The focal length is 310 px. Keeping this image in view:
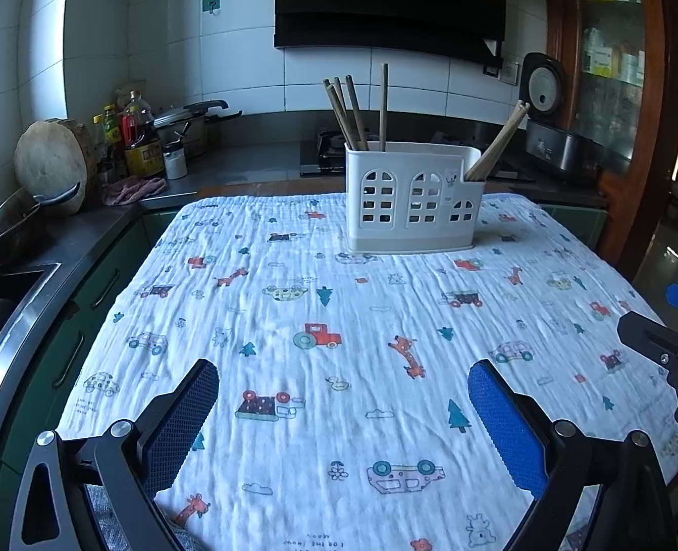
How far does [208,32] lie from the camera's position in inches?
32.54

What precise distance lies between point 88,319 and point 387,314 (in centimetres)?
56.6

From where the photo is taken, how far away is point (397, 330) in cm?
30.6

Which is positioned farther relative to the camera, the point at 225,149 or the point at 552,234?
the point at 225,149

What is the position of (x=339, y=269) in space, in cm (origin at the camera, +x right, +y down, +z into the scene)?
(0.0, -0.7, 39.4)

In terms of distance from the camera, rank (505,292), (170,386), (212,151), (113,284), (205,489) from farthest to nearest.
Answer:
(212,151)
(113,284)
(505,292)
(170,386)
(205,489)

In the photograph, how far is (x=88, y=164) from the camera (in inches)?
21.86

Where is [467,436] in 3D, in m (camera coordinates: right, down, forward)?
(0.100, 0.127, 0.207)

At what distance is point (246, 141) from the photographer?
1090 mm

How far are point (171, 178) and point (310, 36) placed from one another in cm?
68.2

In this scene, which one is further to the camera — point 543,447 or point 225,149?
point 225,149

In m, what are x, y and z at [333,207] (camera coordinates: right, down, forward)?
(-0.009, -0.122, 0.550)

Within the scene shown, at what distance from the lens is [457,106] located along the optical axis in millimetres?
1105

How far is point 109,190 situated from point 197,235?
0.462 m

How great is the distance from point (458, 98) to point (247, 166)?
90.7 cm

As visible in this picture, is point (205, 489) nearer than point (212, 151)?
Yes

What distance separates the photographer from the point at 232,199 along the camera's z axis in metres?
0.589

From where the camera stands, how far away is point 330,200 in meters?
0.573

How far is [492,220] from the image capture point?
0.530 m

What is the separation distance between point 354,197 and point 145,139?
29.62 inches

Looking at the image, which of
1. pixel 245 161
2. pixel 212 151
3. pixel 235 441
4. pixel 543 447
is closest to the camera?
pixel 543 447

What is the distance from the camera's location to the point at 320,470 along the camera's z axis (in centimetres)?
19.0

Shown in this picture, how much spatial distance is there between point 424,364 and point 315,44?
1094 mm
